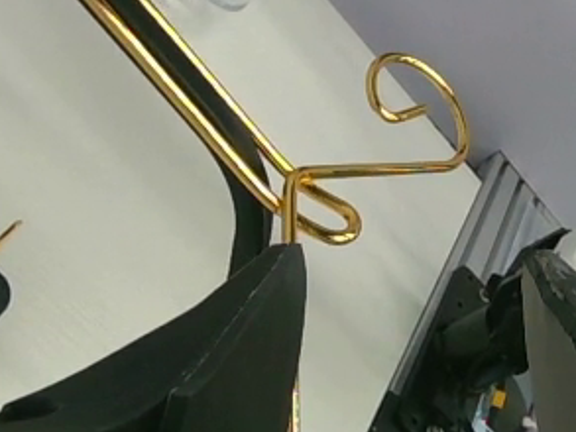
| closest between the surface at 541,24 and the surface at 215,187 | The surface at 215,187. |
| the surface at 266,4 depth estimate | 73 cm. |
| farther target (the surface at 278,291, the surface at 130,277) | The surface at 130,277. |
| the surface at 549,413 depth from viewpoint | 12 cm. |
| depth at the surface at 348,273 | 64 cm. |
